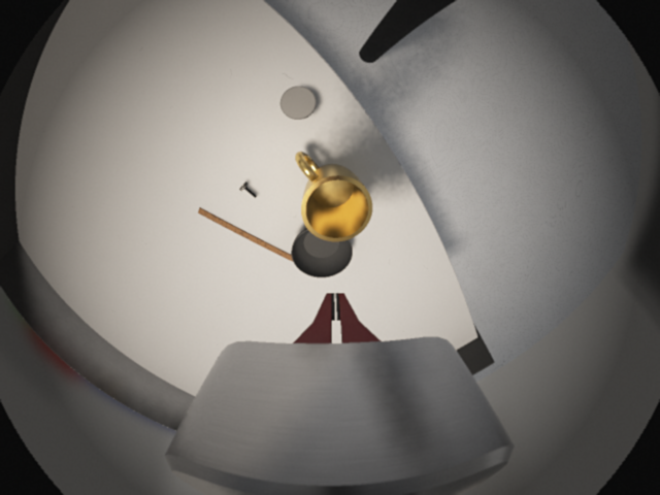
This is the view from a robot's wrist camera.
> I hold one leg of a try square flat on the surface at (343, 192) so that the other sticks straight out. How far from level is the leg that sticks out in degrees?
90
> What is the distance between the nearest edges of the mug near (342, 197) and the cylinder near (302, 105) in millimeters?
38
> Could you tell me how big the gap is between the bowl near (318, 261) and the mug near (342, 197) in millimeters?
11
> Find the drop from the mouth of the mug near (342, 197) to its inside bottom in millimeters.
78
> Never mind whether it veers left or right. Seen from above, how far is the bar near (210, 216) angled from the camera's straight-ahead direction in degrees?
51
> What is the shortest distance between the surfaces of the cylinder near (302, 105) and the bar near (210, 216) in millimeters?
180
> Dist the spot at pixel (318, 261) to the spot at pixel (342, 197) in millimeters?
113
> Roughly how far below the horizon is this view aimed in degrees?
57
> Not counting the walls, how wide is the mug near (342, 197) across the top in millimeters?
65
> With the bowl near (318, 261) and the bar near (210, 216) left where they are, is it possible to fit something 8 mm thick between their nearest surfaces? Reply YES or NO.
YES.
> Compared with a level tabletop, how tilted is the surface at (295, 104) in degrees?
0
